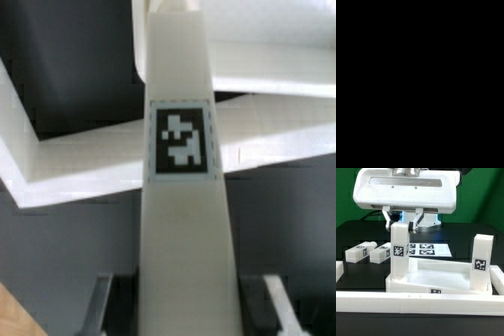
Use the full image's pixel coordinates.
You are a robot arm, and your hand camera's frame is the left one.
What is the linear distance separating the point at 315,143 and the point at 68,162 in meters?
0.211

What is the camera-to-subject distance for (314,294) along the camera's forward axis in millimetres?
377

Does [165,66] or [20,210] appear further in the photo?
[20,210]

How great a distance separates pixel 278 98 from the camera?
0.201 m

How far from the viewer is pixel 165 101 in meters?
0.096

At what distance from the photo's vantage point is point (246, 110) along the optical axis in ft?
0.663

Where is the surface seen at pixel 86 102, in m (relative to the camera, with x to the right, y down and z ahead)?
(-0.075, -0.031, 0.212)

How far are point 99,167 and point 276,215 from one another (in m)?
0.207

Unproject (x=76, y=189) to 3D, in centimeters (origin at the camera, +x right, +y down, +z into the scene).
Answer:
(-8.5, 1.3, 21.8)

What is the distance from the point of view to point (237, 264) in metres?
0.335

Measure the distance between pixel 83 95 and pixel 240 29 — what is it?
0.441 ft

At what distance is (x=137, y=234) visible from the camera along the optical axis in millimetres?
304

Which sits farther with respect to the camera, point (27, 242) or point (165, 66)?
point (27, 242)

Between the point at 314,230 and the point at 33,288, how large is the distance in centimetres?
40.6

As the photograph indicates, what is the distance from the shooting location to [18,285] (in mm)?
367

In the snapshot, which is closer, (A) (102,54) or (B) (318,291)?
(A) (102,54)

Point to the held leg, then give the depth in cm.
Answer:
(186, 180), 8.4 cm

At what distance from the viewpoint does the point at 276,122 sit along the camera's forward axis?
0.629ft
